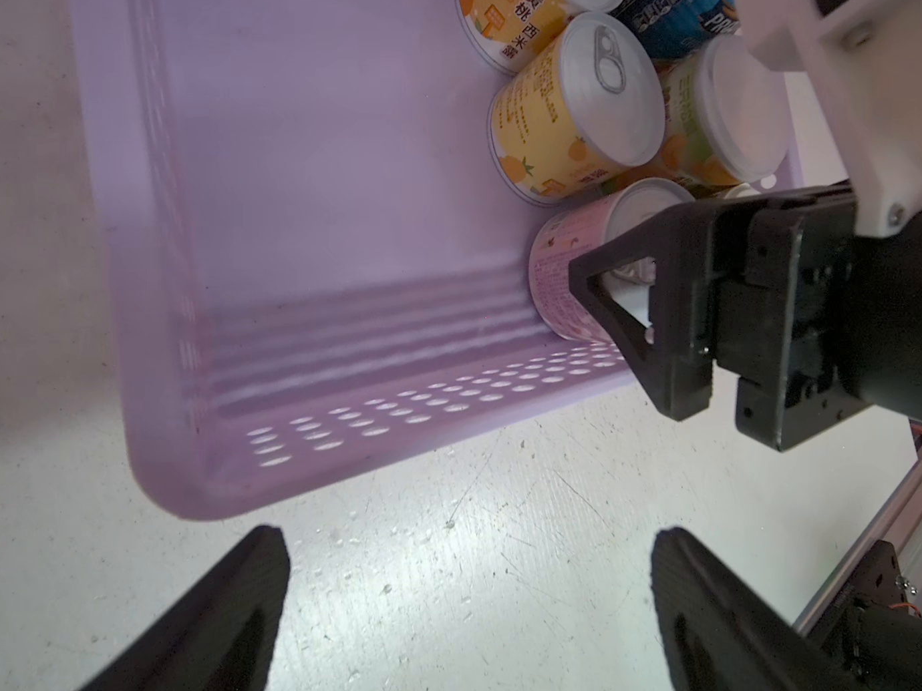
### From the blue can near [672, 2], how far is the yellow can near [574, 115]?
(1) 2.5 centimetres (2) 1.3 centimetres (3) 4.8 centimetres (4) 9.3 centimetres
4

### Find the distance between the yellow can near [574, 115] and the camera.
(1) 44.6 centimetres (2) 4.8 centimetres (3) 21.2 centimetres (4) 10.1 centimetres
3

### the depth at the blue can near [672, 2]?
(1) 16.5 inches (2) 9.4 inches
2

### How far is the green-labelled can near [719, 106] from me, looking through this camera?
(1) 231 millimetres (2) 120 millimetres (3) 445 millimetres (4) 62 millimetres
1

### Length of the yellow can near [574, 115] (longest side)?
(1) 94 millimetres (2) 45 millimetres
1

